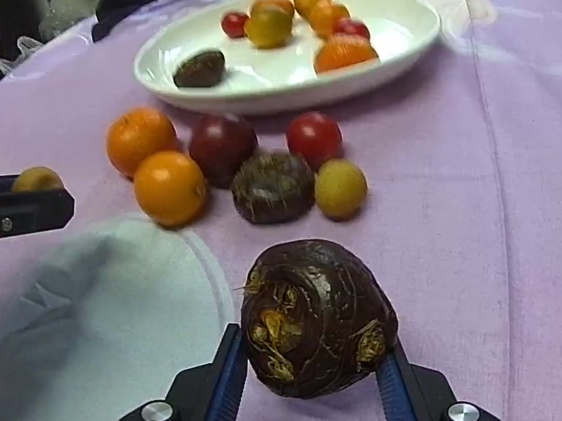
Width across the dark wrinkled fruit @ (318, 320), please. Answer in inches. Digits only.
1.5

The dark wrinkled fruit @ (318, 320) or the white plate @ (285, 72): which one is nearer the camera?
dark wrinkled fruit

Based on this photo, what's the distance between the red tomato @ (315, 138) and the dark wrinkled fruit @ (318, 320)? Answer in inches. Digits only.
5.4

